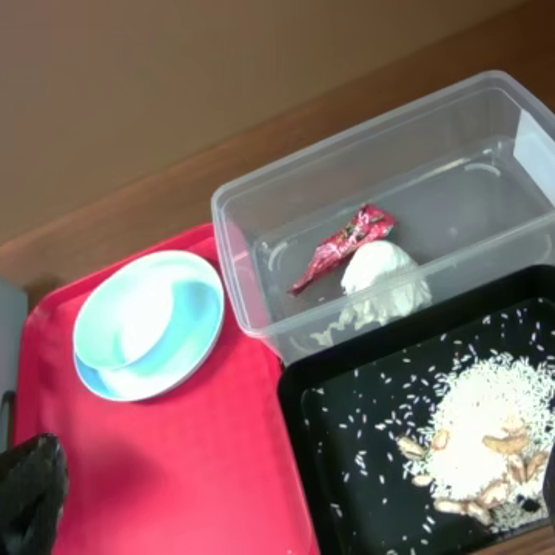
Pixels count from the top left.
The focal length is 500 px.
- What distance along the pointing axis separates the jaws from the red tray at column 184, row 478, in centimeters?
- About 26.7 cm
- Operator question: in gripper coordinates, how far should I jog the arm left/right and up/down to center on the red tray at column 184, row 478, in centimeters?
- Left: 11.3 cm; down: 28.8 cm
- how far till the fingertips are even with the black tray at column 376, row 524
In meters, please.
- About 0.204 m
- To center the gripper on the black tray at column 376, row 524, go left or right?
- Right
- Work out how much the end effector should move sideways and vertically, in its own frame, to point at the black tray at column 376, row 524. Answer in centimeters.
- Right: 5.5 cm; down: 26.9 cm
